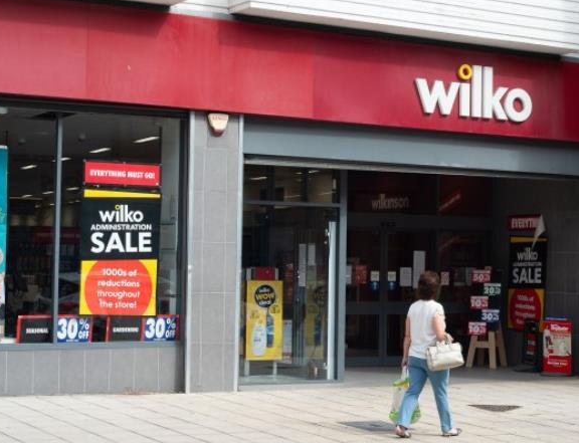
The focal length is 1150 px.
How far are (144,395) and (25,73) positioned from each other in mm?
4138

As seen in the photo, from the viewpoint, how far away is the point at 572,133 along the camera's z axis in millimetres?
17495

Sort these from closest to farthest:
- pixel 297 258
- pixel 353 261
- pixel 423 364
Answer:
pixel 423 364
pixel 297 258
pixel 353 261

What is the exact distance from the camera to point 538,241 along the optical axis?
62.0 feet

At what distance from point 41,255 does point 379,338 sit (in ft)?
22.9

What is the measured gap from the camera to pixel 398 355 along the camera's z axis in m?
19.3

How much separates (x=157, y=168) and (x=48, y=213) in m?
1.56

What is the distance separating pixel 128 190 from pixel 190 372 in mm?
2429

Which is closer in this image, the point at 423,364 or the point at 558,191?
the point at 423,364

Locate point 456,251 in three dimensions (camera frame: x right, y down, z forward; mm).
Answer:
(2916, 525, 20098)

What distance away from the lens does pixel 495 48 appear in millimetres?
16870

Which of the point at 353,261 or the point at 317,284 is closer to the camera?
the point at 317,284

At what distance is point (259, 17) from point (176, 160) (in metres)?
2.13

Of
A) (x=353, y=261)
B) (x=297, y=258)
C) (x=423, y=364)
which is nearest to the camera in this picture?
(x=423, y=364)

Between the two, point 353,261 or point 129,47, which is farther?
point 353,261

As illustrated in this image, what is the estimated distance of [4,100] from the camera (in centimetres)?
1364

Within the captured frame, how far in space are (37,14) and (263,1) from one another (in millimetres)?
2800

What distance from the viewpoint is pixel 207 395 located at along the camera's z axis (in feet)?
47.3

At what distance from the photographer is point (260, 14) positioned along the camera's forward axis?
48.2 ft

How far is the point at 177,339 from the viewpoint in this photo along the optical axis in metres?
14.7

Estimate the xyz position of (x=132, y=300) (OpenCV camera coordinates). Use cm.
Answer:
(-198, 100, 1453)

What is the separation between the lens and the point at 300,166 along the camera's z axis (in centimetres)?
1562

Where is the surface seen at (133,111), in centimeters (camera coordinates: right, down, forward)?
(-195, -138, 1439)
